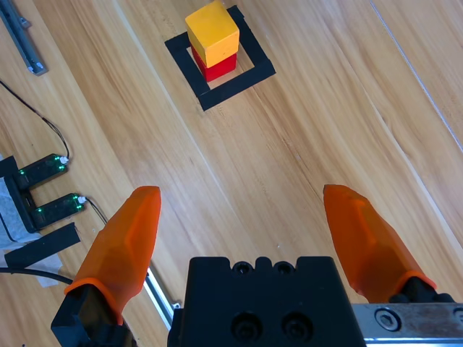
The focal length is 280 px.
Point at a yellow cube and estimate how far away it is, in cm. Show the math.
Location: (213, 30)
Opposite edges: (192, 46), (233, 21)
Size in the image = sqrt((233 - 192)^2 + (46 - 21)^2) = 48 px
Physical size ≈ 5.0 cm
Distance from the camera = focal length * physical size / size in the image = 280 * 5.0 / 48 = 29.2 cm
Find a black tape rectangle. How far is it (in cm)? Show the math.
Location: (63, 238)
Opposite edges: (38, 239), (46, 256)
Size in the image = sqrt((46 - 38)^2 + (256 - 239)^2) = 19 px
Physical size ≈ 2.3 cm
Distance from the camera = focal length * physical size / size in the image = 280 * 2.3 / 19 = 33.9 cm
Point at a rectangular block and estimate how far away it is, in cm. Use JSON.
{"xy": [227, 65], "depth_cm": 33.1}
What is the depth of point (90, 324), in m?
0.077
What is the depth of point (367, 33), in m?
0.357
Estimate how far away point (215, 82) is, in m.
0.350
